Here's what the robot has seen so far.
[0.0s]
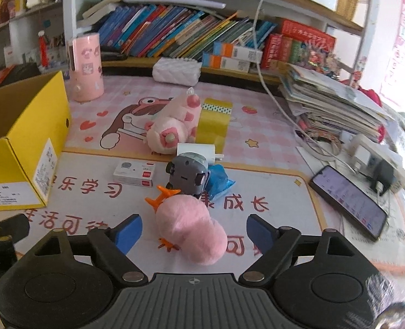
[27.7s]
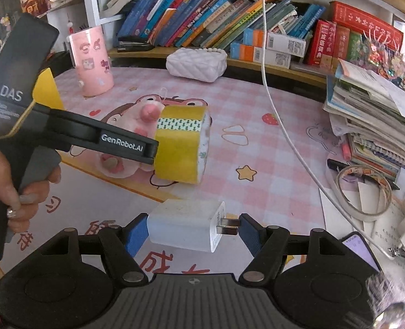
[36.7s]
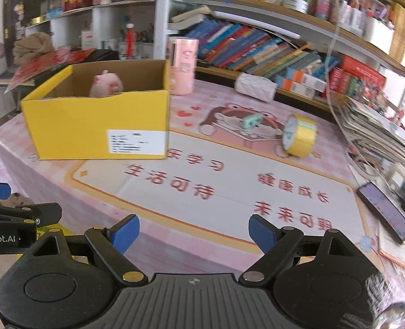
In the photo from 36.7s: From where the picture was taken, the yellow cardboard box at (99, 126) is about 265 millimetres away.
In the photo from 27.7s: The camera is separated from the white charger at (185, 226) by 117 millimetres.
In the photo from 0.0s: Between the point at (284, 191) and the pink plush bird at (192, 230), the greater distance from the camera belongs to the point at (284, 191).
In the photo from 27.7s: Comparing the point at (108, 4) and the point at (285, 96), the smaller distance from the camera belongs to the point at (285, 96).
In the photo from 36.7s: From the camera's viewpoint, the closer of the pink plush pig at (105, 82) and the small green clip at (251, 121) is the pink plush pig.
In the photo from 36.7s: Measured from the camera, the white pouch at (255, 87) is 572 millimetres away.
